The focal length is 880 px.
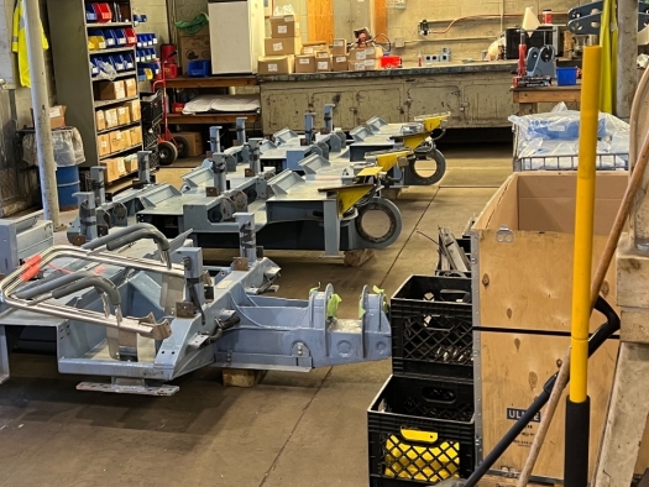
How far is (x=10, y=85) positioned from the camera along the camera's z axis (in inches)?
333

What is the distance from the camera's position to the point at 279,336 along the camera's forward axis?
13.0 feet

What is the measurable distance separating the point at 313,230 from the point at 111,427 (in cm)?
258

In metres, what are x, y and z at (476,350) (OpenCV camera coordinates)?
(0.49, 0.34, 2.93)

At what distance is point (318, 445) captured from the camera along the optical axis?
3577 millimetres

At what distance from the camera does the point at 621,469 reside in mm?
2194

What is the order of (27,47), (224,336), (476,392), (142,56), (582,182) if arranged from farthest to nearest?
(142,56), (27,47), (224,336), (476,392), (582,182)

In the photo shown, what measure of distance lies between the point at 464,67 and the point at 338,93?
1.51m

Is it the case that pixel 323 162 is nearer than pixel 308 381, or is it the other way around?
pixel 308 381

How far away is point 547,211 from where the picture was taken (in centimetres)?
354

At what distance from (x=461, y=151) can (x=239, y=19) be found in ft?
10.7

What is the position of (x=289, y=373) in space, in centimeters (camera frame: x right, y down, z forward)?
(-17, 63, 435)

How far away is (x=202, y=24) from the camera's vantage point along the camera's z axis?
12154 millimetres

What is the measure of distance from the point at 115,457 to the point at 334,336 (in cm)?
104

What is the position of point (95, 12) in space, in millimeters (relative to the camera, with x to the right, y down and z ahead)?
(-2437, -2458, 9150)

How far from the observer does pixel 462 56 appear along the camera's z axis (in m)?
11.7

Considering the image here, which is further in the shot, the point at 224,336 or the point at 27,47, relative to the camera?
the point at 27,47

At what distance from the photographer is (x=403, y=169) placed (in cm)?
829

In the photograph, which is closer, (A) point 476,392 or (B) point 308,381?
(A) point 476,392

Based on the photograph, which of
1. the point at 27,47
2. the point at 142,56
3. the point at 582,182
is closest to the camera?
the point at 582,182

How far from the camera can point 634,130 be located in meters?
2.25

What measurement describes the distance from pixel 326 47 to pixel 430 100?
1980 mm

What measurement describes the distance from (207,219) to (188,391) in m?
1.63
